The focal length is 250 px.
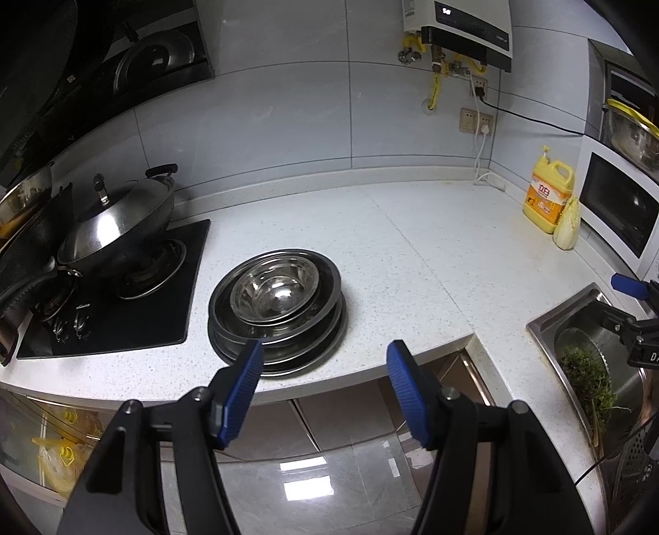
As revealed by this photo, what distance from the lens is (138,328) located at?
351 mm

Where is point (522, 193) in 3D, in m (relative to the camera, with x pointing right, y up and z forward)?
(0.673, 0.289, 0.644)

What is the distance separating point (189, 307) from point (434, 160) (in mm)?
816

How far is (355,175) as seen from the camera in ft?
2.292

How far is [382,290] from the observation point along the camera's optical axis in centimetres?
40.2

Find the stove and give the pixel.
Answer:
(107, 296)

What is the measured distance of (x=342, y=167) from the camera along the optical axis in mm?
689

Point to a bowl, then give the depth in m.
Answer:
(274, 294), 0.368 m

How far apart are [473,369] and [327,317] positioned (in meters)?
0.259

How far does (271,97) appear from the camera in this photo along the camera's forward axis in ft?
1.674

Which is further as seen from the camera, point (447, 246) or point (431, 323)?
point (447, 246)

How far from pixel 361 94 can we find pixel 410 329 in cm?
60.6

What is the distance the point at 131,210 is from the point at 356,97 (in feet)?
1.983

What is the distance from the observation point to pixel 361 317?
1.196ft

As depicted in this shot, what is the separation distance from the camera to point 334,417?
0.499 meters

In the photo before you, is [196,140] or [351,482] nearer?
[196,140]

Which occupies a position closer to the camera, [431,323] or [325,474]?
[431,323]

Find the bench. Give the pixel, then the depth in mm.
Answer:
(412, 255), 465 mm

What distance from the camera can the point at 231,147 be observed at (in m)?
0.575

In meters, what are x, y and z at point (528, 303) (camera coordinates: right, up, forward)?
(0.374, -0.048, 0.357)
